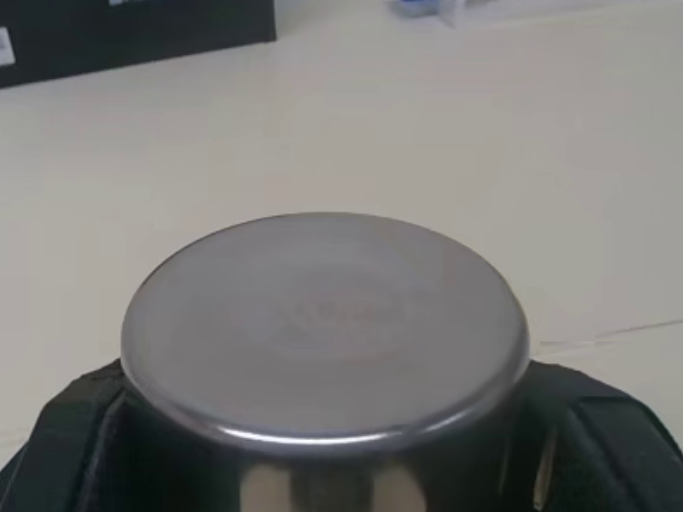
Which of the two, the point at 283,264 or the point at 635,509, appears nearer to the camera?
the point at 635,509

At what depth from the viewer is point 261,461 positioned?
65 mm

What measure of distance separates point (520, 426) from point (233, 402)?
0.04m

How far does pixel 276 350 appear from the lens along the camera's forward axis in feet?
0.25

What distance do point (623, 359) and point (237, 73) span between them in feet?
0.91

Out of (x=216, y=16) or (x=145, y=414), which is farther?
(x=216, y=16)

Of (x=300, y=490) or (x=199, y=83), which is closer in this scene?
(x=300, y=490)

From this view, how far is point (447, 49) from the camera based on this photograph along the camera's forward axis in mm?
404

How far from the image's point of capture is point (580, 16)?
438 mm

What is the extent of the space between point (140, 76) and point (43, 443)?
0.36 meters

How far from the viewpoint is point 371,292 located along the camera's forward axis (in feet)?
0.29

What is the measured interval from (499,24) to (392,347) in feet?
1.29

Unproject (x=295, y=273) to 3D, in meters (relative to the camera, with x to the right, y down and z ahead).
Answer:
(-0.006, 0.002, 0.091)

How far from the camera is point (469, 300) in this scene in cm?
8.6

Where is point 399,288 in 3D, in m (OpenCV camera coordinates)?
(0.007, 0.004, 0.088)

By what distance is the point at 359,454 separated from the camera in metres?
0.07

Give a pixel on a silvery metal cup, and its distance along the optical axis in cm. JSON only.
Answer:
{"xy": [319, 419], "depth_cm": 6.7}

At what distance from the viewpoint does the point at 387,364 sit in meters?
0.07
